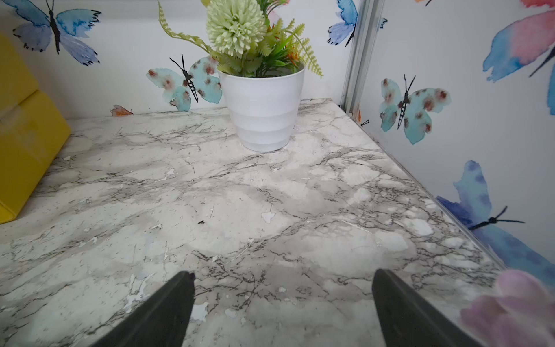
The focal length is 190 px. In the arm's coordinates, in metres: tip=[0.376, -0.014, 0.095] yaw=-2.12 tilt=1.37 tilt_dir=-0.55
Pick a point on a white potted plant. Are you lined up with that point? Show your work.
White potted plant: at (263, 54)
Where the gripper would land, going straight down: (277, 339)
Error right in the image ~ -0.024 m
Error up in the image ~ 0.222 m
Image right, in the arm's axes = (cos(yaw), sin(yaw)) = (cos(-2.12), sin(-2.12)) = (-0.522, -0.853)
Image up, in the arm's axes = (-sin(yaw), cos(yaw)) = (0.853, -0.522)
Move = error right * image right + error up * image up = -0.024 * (-0.522, -0.853) + 0.222 * (0.853, -0.522) = (0.202, -0.095) m
Target = tip + move = (0.376, -0.014) + (0.202, -0.095) = (0.578, -0.109) m
Length of the move = sqrt(0.202**2 + (-0.095)**2) = 0.223 m
Lined up (within 0.02 m)? 0.223 >= 0.02, so no
